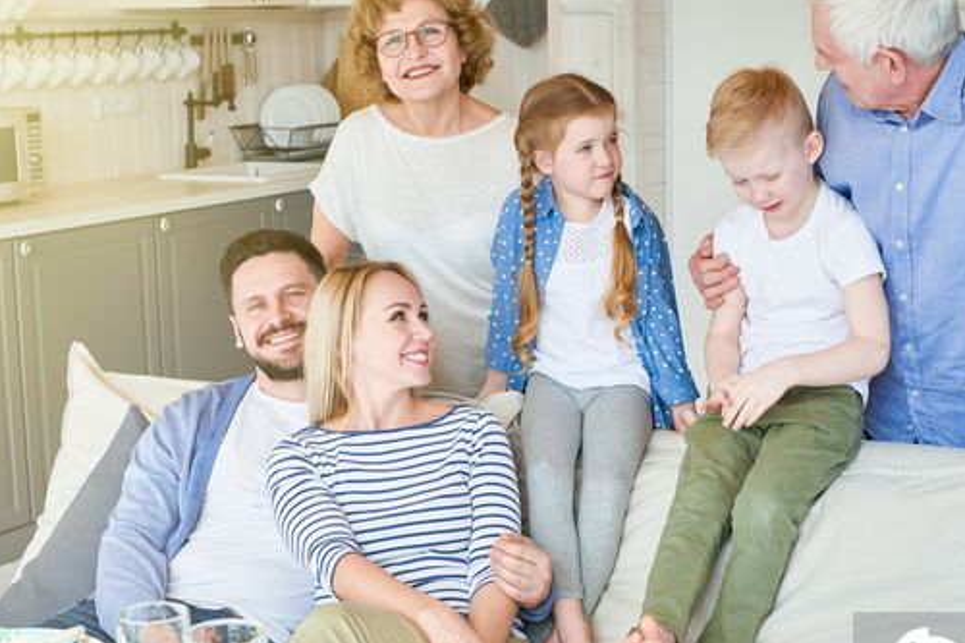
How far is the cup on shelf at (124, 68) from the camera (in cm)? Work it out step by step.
Edges: (128, 50), (119, 84)
True size: about 12.7 cm
Size in the image = sqrt((128 - 119)^2 + (84 - 50)^2) = 35 px
Focal length: about 1440 px
Distance = focal length * true size / size in the image = 1440 * 12.7 / 35 = 522.5 cm
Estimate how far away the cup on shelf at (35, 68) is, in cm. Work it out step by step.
Edges: (38, 53), (30, 89)
True size: about 12.2 cm
Size in the image = sqrt((38 - 30)^2 + (89 - 53)^2) = 37 px
Distance = focal length * true size / size in the image = 1440 * 12.2 / 37 = 474.8 cm
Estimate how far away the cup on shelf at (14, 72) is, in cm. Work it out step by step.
Edges: (12, 54), (6, 91)
True size: about 12.2 cm
Size in the image = sqrt((12 - 6)^2 + (91 - 54)^2) = 37 px
Distance = focal length * true size / size in the image = 1440 * 12.2 / 37 = 474.8 cm
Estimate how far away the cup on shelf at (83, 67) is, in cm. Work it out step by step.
Edges: (82, 51), (72, 87)
True size: about 12.7 cm
Size in the image = sqrt((82 - 72)^2 + (87 - 51)^2) = 37 px
Distance = focal length * true size / size in the image = 1440 * 12.7 / 37 = 494.3 cm
